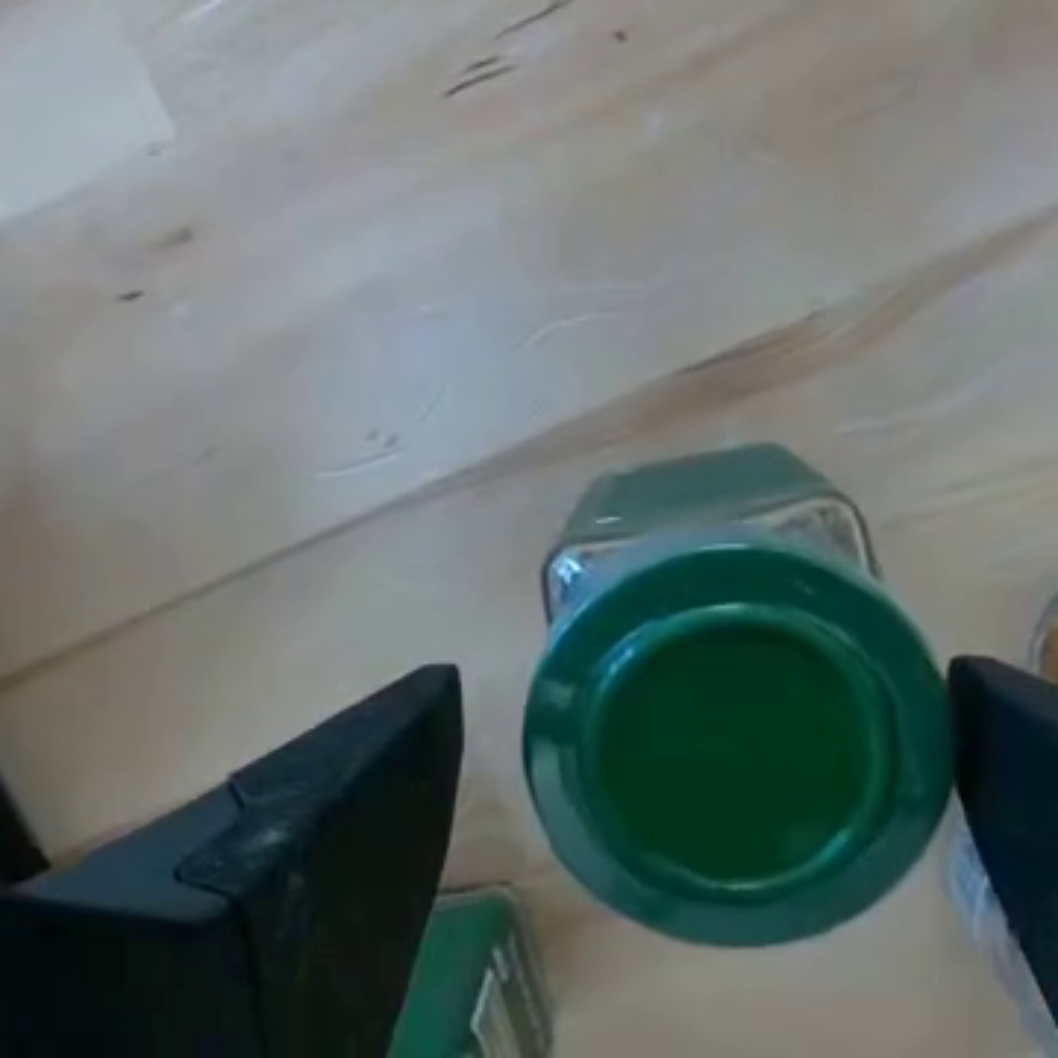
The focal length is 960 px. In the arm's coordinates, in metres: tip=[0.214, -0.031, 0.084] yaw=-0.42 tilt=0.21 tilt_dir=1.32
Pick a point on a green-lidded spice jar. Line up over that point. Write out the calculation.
Green-lidded spice jar: at (742, 730)
Going straight down, the gripper lands at: (691, 701)
Gap right in the picture ≈ 0.005 m
Gap up in the picture ≈ 0.002 m
Picture right, in the arm's axes = (cos(yaw), sin(yaw)) = (cos(-0.42), sin(-0.42)) = (0.913, -0.408)
Picture up, in the arm's axes = (-sin(yaw), cos(yaw)) = (0.408, 0.913)
Move = gap right · picture right + gap up · picture up = 0.005 · (0.913, -0.408) + 0.002 · (0.408, 0.913) = (0.005, 0.000) m
Target = tip + move = (0.214, -0.031) + (0.005, 0.000) = (0.219, -0.031) m
Length of the move = √(0.005² + 0.000²) = 0.005 m
Lined up to begin with (within 0.02 m)? 0.005 < 0.02, so yes
